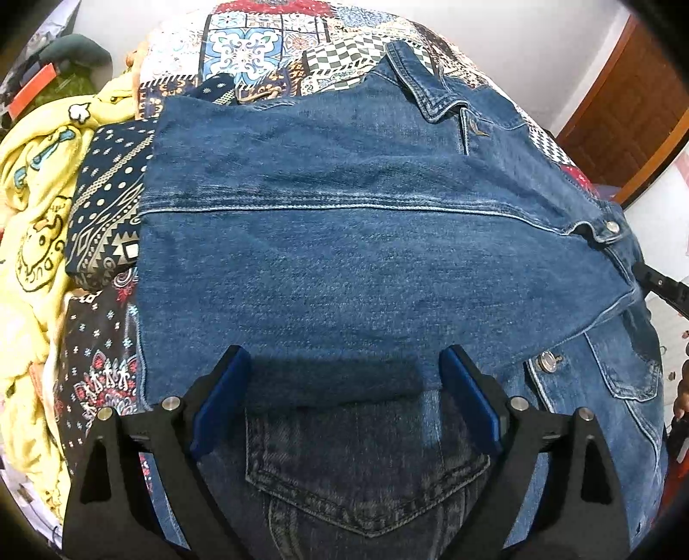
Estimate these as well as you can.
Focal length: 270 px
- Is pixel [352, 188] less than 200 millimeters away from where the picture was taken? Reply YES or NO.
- YES
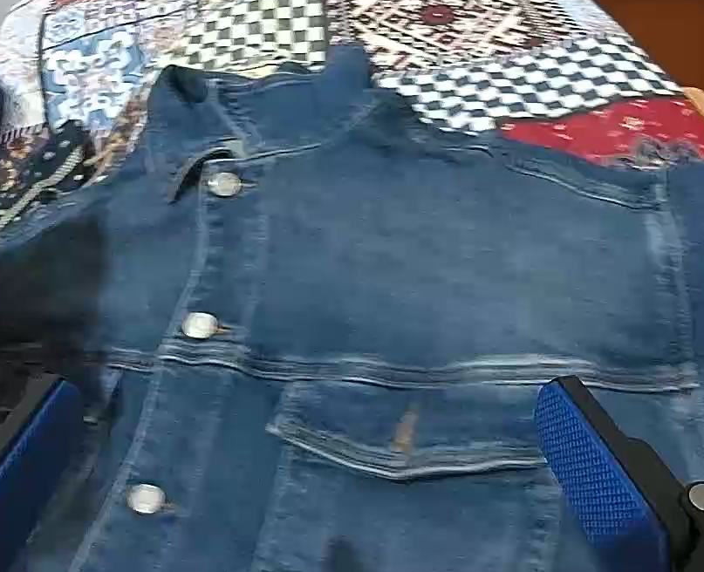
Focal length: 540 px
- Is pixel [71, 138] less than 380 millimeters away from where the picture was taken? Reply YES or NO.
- NO
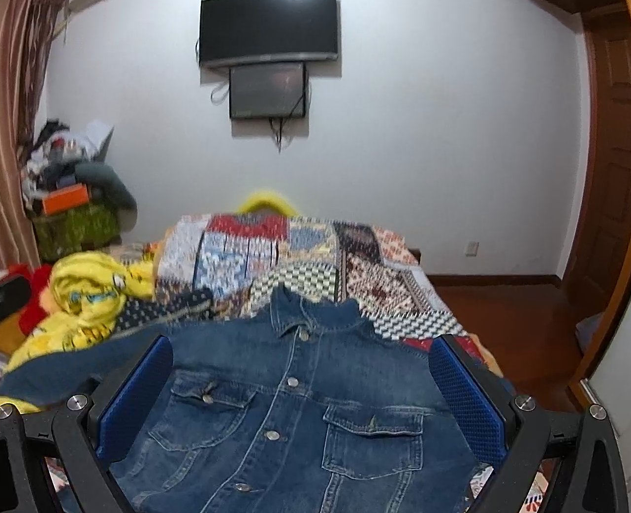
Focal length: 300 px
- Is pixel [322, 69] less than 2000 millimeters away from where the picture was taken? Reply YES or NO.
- YES
